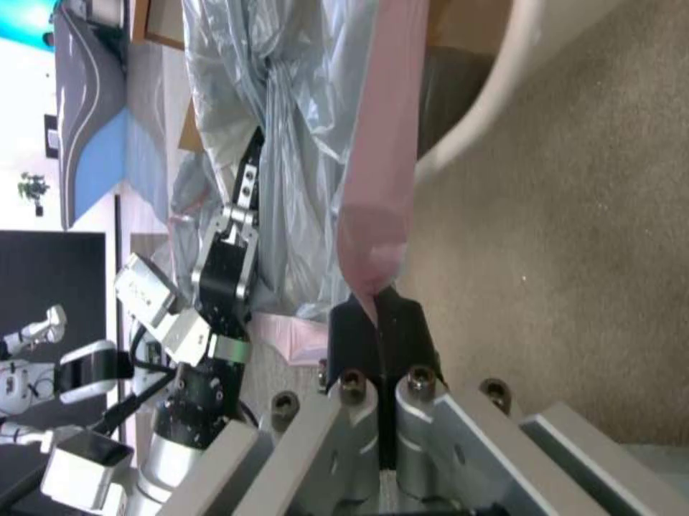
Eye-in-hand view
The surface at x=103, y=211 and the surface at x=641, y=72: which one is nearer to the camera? surface at x=641, y=72
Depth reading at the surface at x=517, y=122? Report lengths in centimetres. 47.8
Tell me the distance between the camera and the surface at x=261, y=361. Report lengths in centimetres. 115.3
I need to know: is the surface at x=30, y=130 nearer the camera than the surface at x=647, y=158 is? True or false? False.
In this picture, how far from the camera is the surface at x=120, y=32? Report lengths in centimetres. 494.7
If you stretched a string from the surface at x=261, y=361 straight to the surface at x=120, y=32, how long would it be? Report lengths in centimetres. 548.9
